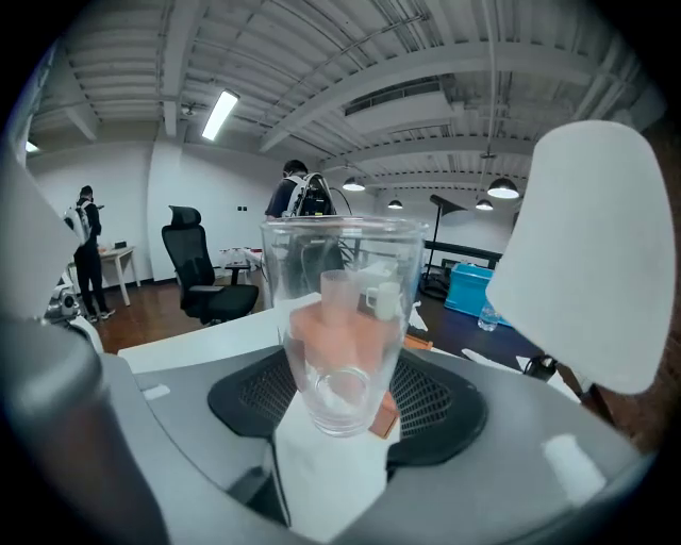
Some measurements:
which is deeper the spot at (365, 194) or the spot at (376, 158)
spot at (365, 194)

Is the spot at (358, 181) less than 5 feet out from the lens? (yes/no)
No

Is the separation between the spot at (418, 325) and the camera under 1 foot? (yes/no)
No

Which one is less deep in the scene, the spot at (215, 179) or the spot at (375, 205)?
spot at (215, 179)

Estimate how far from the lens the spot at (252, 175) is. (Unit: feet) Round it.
10

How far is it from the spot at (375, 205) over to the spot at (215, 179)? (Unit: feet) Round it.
16

